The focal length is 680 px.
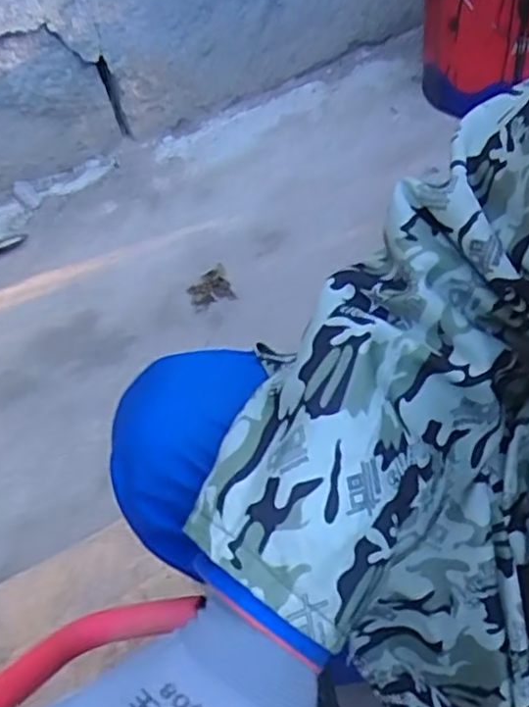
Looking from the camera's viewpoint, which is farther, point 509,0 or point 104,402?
point 509,0

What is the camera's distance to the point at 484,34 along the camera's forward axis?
1169 millimetres

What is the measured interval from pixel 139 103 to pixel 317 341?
3.698ft

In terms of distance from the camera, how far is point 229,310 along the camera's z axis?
109.6cm

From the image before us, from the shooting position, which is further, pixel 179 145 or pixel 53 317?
pixel 179 145

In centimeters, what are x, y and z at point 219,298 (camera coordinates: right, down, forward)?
(-7.2, -9.0, 111.4)

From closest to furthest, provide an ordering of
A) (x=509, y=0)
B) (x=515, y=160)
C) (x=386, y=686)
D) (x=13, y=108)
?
1. (x=515, y=160)
2. (x=386, y=686)
3. (x=509, y=0)
4. (x=13, y=108)

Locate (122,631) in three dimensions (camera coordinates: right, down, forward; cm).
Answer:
(-10.1, 20.0, 51.1)

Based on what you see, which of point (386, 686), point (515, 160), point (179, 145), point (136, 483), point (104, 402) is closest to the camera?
point (515, 160)

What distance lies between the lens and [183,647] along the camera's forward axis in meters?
0.333

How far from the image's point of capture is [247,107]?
1.456 meters

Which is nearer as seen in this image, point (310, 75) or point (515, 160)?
point (515, 160)

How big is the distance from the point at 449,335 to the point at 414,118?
113.2cm

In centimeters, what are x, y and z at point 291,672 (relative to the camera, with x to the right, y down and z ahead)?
(1.3, 14.6, 32.3)

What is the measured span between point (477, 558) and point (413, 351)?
148 millimetres

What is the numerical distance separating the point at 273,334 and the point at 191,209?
0.343 metres

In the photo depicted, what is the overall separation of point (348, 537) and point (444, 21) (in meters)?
1.160

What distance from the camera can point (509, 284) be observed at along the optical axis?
33.9cm

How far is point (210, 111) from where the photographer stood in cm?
142.1

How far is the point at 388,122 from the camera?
1.393m

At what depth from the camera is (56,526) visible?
908mm

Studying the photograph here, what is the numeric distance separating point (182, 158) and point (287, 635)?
3.853 feet

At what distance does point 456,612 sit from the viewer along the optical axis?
17.12 inches
